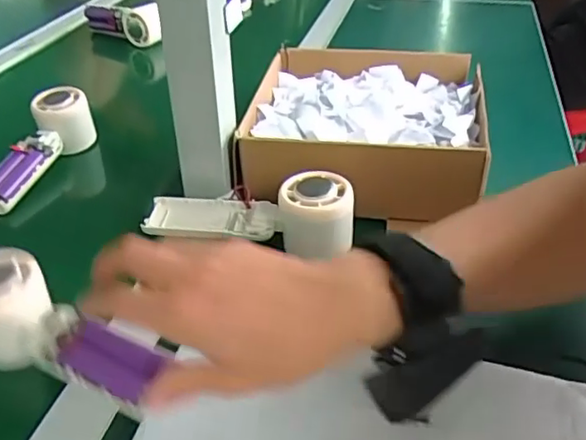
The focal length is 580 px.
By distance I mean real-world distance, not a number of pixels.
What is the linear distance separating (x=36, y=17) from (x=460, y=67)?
1.079 meters

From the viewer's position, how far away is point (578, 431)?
1.080 ft

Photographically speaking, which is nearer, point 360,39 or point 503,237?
point 503,237

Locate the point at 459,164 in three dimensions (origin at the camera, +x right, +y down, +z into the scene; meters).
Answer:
(0.128, -0.042, 0.453)

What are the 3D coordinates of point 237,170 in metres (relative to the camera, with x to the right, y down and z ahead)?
(-0.048, -0.042, 0.490)

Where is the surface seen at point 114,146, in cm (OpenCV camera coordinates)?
(-44.3, -18.2, 140.8)

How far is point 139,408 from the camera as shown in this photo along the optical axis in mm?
321

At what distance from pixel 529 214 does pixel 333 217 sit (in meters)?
0.134

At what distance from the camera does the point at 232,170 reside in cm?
49.2

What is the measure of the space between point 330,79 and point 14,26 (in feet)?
3.301

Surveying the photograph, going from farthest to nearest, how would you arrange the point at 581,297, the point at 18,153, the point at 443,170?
the point at 18,153 → the point at 443,170 → the point at 581,297

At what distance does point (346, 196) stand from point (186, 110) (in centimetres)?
14.7

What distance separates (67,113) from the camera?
0.583 meters

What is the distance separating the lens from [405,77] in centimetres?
61.3

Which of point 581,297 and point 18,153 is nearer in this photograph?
point 581,297

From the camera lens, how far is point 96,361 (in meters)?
0.344

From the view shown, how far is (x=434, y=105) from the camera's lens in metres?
0.556

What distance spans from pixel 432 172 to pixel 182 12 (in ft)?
0.730

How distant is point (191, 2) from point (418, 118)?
9.14 inches

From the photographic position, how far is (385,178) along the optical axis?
0.468m

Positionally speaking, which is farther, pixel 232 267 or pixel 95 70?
pixel 95 70

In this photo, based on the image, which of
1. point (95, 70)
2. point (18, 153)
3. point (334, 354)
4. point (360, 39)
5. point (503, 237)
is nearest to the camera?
point (334, 354)

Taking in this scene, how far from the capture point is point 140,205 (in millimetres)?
1524
